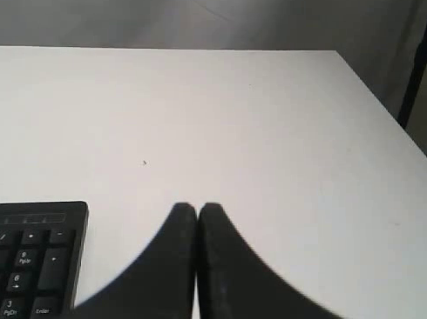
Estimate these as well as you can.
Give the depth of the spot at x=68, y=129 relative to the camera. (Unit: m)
Maybe 0.46 m.
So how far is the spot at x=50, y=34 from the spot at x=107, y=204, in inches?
approx 24 in
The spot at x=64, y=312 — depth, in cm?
Somewhere near 27 cm.
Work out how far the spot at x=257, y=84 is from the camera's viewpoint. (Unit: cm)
It's about 58 cm away.
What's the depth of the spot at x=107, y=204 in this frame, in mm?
The camera is 375 mm from the spot at x=107, y=204.
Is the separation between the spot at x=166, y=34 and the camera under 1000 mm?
Yes
